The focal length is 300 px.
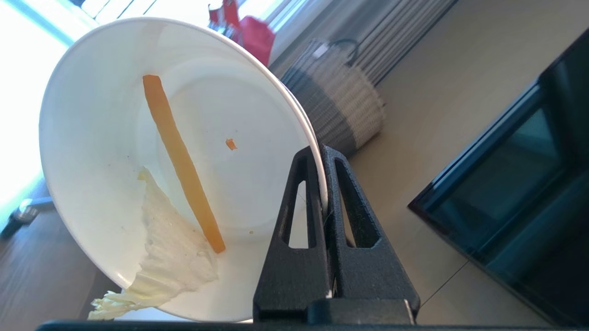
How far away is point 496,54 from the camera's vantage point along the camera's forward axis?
892 millimetres

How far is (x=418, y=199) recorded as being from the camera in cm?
70.5

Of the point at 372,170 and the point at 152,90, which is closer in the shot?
the point at 152,90

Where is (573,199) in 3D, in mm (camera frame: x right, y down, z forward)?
(470, 52, 503)

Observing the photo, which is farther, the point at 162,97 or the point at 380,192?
the point at 380,192

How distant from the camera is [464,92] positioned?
90.3cm

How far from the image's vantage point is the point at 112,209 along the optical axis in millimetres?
165

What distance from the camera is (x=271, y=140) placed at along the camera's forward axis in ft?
0.497

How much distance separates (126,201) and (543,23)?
112.8 cm

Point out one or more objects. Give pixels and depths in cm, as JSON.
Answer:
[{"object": "tilted dish", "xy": [115, 138], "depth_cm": 16.0}]

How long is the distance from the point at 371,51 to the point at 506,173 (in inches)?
24.83

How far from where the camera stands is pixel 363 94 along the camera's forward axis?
0.951m

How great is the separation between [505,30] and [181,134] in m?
1.109

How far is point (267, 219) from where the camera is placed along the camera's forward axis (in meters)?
0.176

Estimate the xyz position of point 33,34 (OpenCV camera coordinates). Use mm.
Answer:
(-1201, -616, 1363)

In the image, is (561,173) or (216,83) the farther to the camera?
(561,173)

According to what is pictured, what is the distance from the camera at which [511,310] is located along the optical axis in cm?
55.5

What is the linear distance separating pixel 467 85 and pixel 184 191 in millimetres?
978
